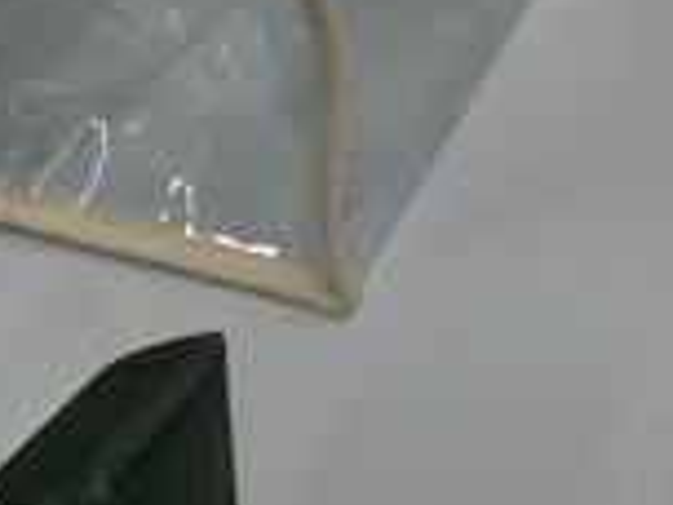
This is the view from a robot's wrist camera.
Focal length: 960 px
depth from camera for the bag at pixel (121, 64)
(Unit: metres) Close to 0.356 m.
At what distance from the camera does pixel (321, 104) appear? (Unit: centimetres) Approximately 24.2 cm.
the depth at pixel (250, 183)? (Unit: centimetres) That's 30.6 cm.
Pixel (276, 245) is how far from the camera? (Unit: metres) Somewhere near 0.287 m.
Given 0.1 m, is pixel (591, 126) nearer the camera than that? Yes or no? no
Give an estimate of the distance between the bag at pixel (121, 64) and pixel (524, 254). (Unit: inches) Straight line: 6.5 in.
